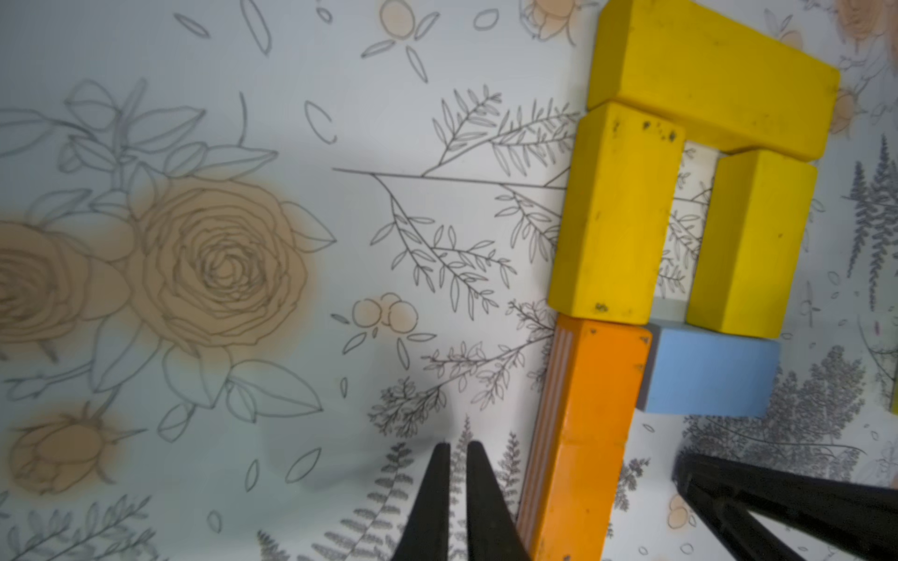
The gap from the gripper tips to the light blue block at (710, 370) is around 3.7 in.
To line up with the orange block at (587, 427), the gripper must shift right.
The axial distance from the jaws to the orange block at (587, 427) is 0.3 in.
